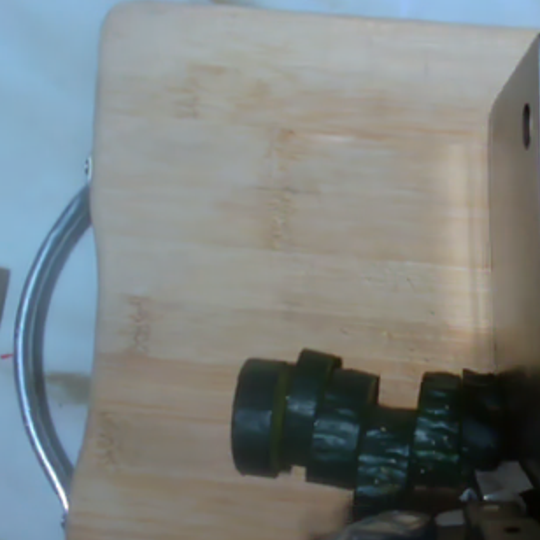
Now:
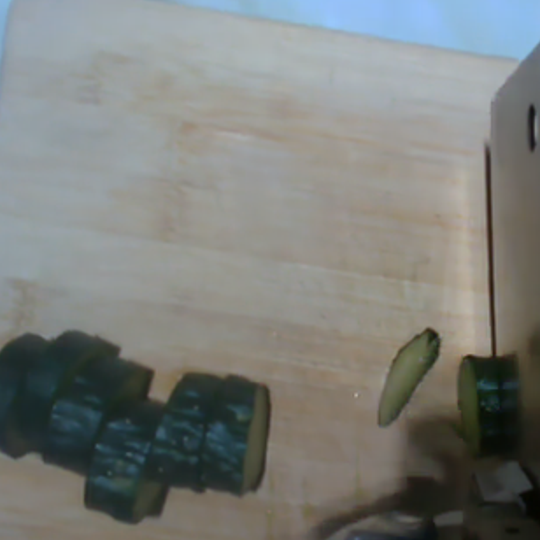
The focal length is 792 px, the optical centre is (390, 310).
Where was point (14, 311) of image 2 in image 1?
[131, 326]
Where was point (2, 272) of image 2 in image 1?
[116, 289]
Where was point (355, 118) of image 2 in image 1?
[452, 109]
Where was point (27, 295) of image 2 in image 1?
[141, 310]
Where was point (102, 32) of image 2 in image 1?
[195, 44]
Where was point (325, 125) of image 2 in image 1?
[422, 119]
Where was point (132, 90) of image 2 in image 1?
[228, 99]
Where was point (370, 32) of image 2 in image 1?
[459, 18]
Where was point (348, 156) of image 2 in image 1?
[447, 149]
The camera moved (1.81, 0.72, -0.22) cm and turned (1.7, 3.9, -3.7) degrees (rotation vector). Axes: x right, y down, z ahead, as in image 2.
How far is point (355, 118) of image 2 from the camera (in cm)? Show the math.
Same point in image 1: (452, 109)
Lens distortion: small
Without the rotation = (452, 109) rotated by (-1.7, -3.9, 3.7) degrees = (410, 137)
Disparity in x = 410 - 355 = 55 px
Pixels from centre = 410 - 390 = 20 px
Depth = (focal length * move right - pixels from centre * move ahead) / disparity = (792 * 1.81 - 20 * (-0.22)) / 55 = (1433.52 - (-4.4)) / 55 = 1437.92 / 55 = 26.1 cm
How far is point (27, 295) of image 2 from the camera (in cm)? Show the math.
Same point in image 1: (141, 310)
Lens distortion: small
Without the rotation = (141, 310) rotated by (-1.7, -3.9, 3.7) degrees = (80, 316)
Disparity in x = 80 - 27 = 53 px
Pixels from centre = 80 - 390 = -310 px
Depth = (focal length * move right - pixels from centre * move ahead) / disparity = (792 * 1.81 - (-310) * (-0.22)) / 53 = (1433.52 - 68.2) / 53 = 1365.32 / 53 = 25.8 cm
